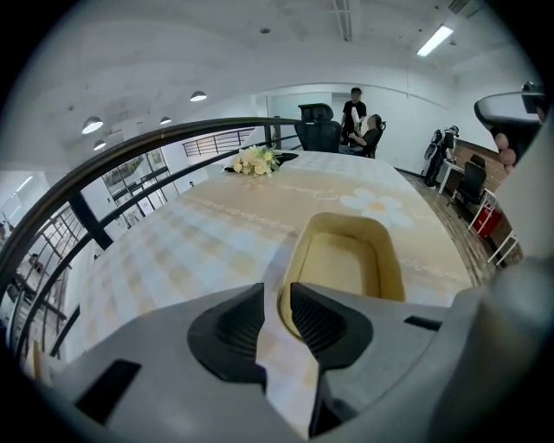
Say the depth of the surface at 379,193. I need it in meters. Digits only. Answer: 0.323
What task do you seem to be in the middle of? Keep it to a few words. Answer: Reaching toward a container on a table
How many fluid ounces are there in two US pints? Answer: Two US pints equal 32 US fluid ounces.
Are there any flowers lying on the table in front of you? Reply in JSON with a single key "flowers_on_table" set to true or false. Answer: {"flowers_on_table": true}
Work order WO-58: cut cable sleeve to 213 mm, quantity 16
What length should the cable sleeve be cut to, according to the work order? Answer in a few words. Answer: 213 mm
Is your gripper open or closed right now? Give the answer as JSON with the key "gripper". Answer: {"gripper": "open"}
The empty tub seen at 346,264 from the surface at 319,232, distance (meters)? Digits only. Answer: 0.053
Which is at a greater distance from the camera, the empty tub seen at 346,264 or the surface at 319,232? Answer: surface at 319,232
